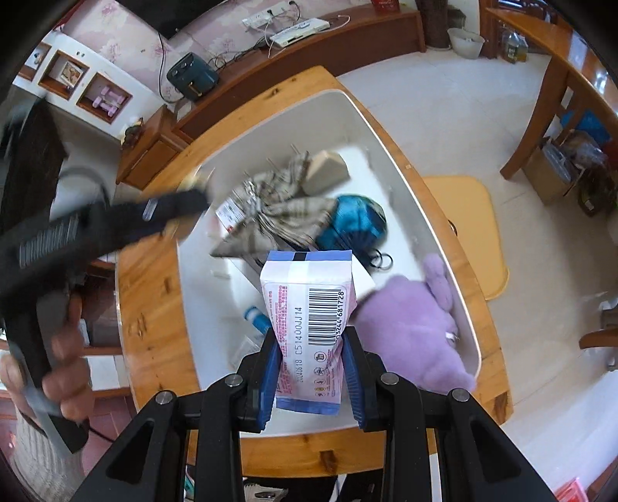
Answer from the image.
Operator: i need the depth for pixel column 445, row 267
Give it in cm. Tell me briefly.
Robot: 14.6 cm.
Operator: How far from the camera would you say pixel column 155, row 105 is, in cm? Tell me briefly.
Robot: Looks like 106.5 cm.
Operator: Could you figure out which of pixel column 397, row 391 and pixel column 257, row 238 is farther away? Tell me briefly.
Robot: Pixel column 257, row 238 lies farther out.
